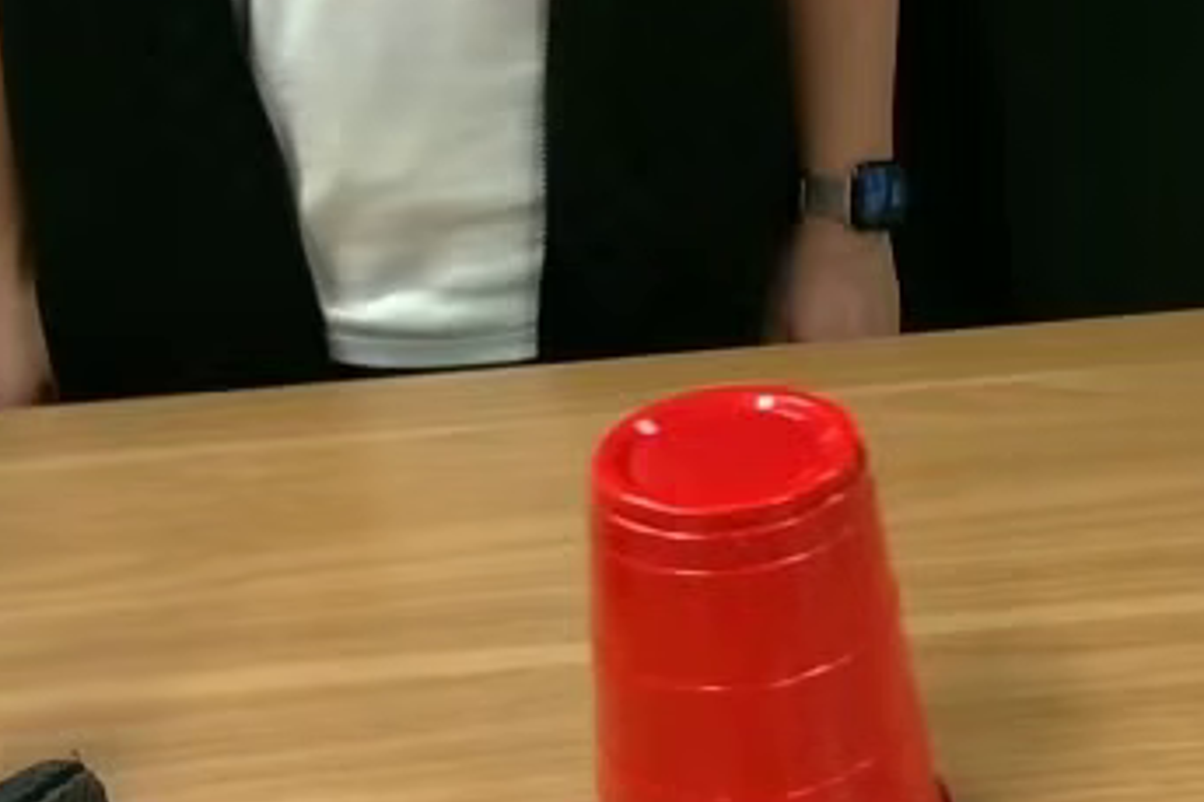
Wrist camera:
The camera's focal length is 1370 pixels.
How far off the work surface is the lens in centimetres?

26 centimeters

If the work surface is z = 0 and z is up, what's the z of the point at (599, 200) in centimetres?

6 centimeters

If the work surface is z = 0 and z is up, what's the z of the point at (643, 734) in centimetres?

6 centimeters

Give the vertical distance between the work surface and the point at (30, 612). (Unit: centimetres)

0 centimeters

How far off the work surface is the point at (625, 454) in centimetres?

11 centimeters

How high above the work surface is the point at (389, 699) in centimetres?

0 centimeters

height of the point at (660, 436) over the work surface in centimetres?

11 centimeters

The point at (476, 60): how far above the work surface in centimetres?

14 centimeters

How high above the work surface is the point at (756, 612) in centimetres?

9 centimeters

